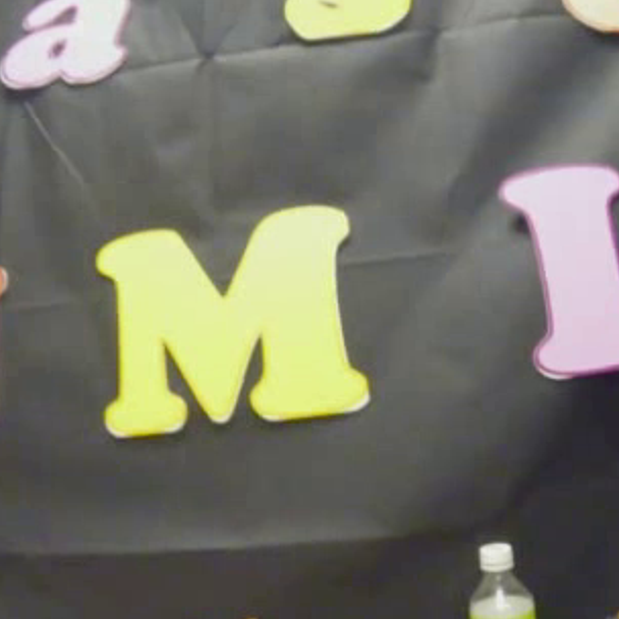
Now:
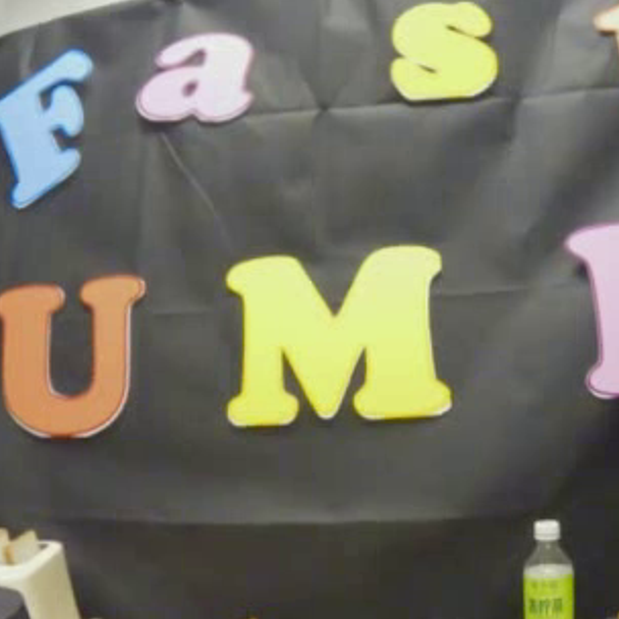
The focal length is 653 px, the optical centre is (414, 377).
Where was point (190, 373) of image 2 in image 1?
[62, 376]
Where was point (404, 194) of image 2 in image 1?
[302, 148]
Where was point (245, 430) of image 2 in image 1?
[128, 441]
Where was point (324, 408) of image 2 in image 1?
[217, 409]
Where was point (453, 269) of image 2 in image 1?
[363, 232]
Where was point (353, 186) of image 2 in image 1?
[242, 143]
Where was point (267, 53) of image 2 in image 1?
[145, 3]
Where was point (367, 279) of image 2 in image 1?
[260, 250]
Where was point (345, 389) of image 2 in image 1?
[240, 385]
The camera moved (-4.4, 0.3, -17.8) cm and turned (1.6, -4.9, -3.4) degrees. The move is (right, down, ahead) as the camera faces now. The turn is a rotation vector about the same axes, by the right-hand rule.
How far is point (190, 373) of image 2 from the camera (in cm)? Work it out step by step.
Match in image 1: (62, 376)
Lens distortion: too large to triangulate
Depth by eye ≈ 97.5 cm
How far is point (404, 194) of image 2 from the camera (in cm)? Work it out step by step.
Match in image 1: (302, 148)
Lens distortion: too large to triangulate
Depth by eye ≈ 99.4 cm
